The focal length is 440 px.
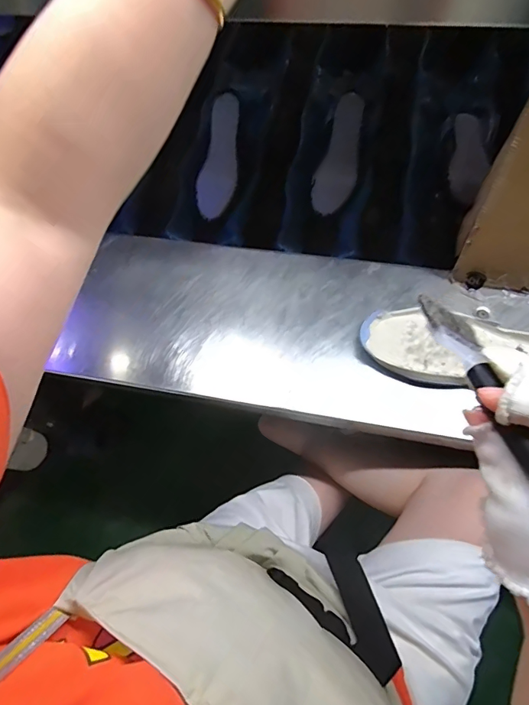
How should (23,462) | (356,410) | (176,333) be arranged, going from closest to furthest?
1. (356,410)
2. (176,333)
3. (23,462)

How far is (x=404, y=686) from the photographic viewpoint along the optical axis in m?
0.45

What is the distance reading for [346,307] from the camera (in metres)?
0.62

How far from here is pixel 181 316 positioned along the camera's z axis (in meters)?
0.65

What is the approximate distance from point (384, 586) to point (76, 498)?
1077 mm

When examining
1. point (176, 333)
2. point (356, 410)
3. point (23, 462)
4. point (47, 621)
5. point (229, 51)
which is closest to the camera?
point (47, 621)

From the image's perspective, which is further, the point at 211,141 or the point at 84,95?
the point at 211,141

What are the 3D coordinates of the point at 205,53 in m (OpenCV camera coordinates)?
(-0.033, -0.166, 0.247)

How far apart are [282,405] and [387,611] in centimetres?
27.0

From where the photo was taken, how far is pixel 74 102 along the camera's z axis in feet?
0.69

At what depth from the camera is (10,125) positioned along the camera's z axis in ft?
0.68

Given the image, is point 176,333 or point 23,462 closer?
point 176,333

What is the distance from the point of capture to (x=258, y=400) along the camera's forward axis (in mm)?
593

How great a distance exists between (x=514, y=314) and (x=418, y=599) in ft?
1.25

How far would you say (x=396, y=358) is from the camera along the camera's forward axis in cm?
57.7

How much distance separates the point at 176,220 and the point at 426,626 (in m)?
0.69

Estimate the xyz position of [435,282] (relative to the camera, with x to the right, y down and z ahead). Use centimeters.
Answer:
(23.8, -9.7, 61.9)

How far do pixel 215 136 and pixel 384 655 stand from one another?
75.7cm

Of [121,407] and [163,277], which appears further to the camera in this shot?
[121,407]

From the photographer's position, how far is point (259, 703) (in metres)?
0.20

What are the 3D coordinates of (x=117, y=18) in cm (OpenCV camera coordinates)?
(-6.7, -15.2, 20.3)

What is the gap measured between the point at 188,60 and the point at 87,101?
6.4 centimetres

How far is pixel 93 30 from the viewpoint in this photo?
20.1cm
